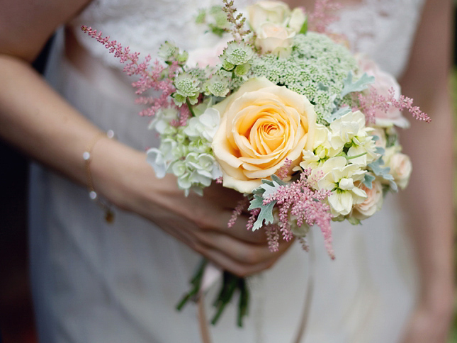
Can I get the width of the cream rose seen at x=261, y=132?
(A) 67mm
(B) 118mm
A
Report the depth value at the gold chain bracelet seen at x=91, y=179.
(A) 484mm
(B) 807mm
(C) 290mm
A
What's the depth to the cream rose seen at x=261, y=132?
(A) 368mm
(B) 588mm
A
